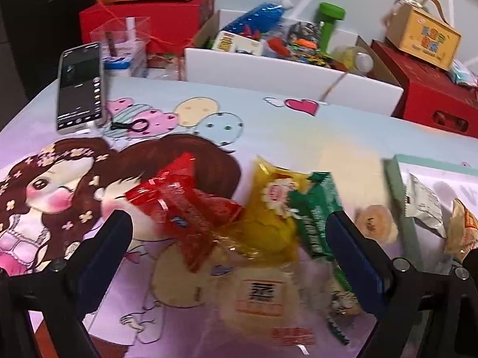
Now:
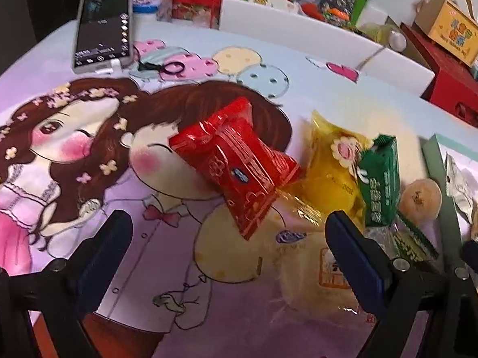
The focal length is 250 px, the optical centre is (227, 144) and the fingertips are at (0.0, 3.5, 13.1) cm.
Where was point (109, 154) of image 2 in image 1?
[86, 206]
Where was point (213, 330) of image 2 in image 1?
[166, 345]
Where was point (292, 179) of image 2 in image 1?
[234, 219]
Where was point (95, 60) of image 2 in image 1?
[74, 122]
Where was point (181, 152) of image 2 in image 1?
[137, 204]
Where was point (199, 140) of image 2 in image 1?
[147, 194]
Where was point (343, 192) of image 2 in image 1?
[271, 231]
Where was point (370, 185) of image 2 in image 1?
[303, 221]
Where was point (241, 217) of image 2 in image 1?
[187, 254]
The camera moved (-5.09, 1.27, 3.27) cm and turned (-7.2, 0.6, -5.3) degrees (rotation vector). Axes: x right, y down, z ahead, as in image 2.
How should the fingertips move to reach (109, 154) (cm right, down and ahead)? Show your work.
Match in image 1: (86, 206)
Lens distortion: too large to triangulate
Depth ≈ 18.4 cm
Right of the camera ≈ -9.4 cm
Down from the camera ≈ 0.8 cm
From the fingertips = (right, down, depth) - fingertips = (-9.4, 0.8, 18.4) - (0.0, 3.5, 13.1) = (-9.4, -2.7, 5.3) cm
Would the fingertips close on that exact spot? no
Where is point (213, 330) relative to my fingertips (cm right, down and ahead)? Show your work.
Match in image 1: (166, 345)
Lens distortion: too large to triangulate
Depth ≈ 12.2 cm
Right of the camera ≈ -0.9 cm
Down from the camera ≈ 11.5 cm
From the fingertips = (right, down, depth) - fingertips = (-0.9, 11.5, 12.2) - (0.0, 3.5, 13.1) = (-0.9, 8.0, -0.9) cm
Would the fingertips close on that exact spot? no
